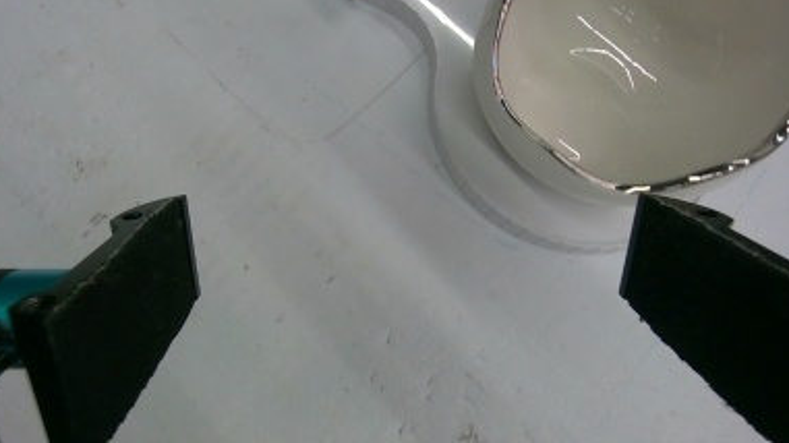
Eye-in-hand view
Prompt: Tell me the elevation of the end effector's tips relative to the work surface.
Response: The tips are 12.9cm up.

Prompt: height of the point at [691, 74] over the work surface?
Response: Its height is 6.2cm.

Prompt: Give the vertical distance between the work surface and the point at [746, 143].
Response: It's 8.6cm up.

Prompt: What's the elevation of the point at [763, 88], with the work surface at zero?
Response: Its height is 8.6cm.

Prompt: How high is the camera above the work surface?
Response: The camera is at 23.8cm.

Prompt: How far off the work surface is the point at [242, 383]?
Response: Its height is 0.0cm.

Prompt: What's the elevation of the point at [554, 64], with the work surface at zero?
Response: It's 2.2cm up.

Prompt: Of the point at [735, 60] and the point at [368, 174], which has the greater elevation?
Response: It's the point at [735, 60].

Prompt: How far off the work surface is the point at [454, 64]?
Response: It's 1.6cm up.

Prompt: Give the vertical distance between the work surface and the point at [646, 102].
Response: Its height is 4.2cm.

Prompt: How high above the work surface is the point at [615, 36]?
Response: It's 4.6cm up.

